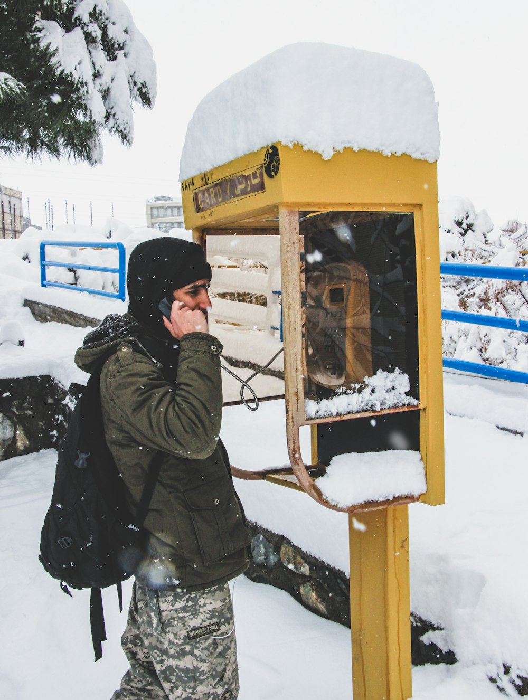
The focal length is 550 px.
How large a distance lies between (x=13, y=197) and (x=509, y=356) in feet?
145

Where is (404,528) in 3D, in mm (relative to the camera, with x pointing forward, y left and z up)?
(1621, -412, -522)

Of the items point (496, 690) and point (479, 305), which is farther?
point (479, 305)

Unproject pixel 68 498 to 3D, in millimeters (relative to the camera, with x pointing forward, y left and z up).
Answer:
(1447, 511, -388)

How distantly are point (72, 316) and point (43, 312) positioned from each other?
126 centimetres

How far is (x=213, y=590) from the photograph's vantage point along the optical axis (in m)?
1.47

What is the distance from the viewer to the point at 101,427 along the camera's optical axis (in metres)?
1.48

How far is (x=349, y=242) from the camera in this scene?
174 centimetres

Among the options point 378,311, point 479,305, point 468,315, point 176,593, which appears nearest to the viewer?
point 176,593

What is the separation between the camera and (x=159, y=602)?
4.72 ft

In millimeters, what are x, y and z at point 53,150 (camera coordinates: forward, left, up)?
(5223, 1989, 1880)

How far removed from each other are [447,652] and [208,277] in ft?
4.59

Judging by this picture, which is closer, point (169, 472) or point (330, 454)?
point (169, 472)

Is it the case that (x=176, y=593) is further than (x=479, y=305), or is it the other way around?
(x=479, y=305)

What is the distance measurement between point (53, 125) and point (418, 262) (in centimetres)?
399

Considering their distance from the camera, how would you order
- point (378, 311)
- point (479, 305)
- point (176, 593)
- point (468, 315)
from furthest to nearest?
point (479, 305) > point (468, 315) > point (378, 311) > point (176, 593)

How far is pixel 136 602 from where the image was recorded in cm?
156

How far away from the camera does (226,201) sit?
1628 millimetres

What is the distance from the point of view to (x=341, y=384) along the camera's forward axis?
170cm

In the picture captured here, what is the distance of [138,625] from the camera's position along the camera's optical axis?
1581 millimetres

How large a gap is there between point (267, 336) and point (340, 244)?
3.88 feet

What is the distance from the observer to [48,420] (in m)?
5.57

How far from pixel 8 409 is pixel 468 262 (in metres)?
5.00
